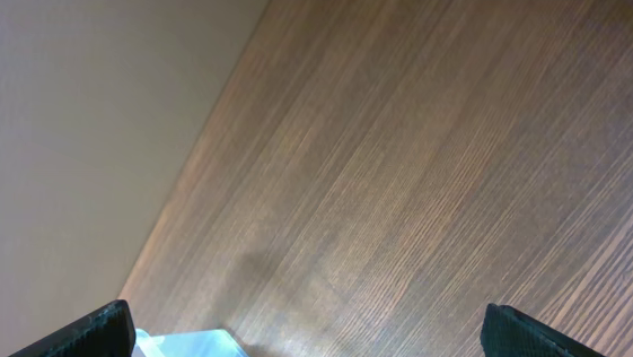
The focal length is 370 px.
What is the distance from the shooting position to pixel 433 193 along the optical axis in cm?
39.2

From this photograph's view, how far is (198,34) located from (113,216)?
29.6 centimetres

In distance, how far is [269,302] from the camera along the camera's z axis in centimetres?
46.9

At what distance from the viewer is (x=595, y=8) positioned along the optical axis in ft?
1.14

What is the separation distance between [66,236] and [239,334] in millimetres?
283

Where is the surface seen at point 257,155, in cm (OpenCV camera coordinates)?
(-8.3, -3.2, 51.8)

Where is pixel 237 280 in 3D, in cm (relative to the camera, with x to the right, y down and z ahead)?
(-10.8, 14.0, 49.9)

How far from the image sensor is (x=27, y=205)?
1.513ft

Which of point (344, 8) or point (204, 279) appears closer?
point (344, 8)

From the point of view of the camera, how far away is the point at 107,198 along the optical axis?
53.0cm

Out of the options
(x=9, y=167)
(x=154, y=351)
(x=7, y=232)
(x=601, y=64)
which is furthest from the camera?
(x=7, y=232)

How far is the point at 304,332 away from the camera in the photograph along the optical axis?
17.28 inches

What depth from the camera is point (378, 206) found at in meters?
0.42

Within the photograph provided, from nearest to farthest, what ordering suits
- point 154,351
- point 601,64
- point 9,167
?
1. point 601,64
2. point 154,351
3. point 9,167

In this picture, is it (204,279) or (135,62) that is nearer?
(135,62)

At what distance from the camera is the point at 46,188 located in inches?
18.41

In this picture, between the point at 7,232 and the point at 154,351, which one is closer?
the point at 154,351

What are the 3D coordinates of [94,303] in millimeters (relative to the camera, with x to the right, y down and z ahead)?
(-367, 206, 596)

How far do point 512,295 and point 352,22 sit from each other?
36.9 centimetres

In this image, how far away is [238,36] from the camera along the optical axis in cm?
55.1

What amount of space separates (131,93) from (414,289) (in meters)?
0.43

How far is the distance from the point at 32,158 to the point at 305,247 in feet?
1.15

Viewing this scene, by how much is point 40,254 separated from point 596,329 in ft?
2.14
